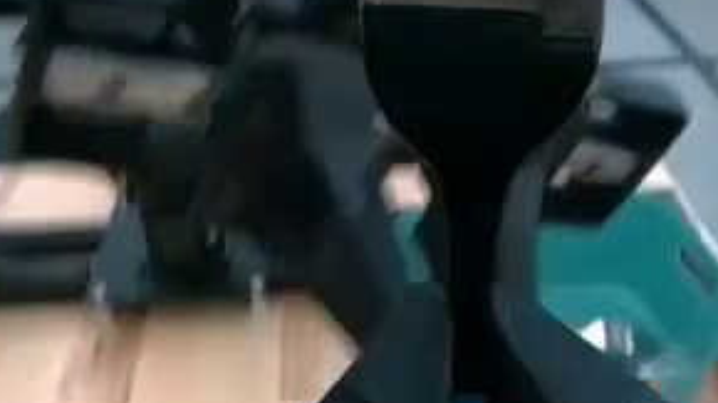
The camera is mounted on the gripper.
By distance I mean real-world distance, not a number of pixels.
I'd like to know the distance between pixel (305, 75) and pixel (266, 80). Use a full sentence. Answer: The segment joining pixel (305, 75) and pixel (266, 80) has a length of 0.9 centimeters.
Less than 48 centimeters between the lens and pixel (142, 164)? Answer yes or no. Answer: yes
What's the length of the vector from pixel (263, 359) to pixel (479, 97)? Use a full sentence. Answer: The Euclidean distance from pixel (263, 359) to pixel (479, 97) measures 45.2 centimeters.
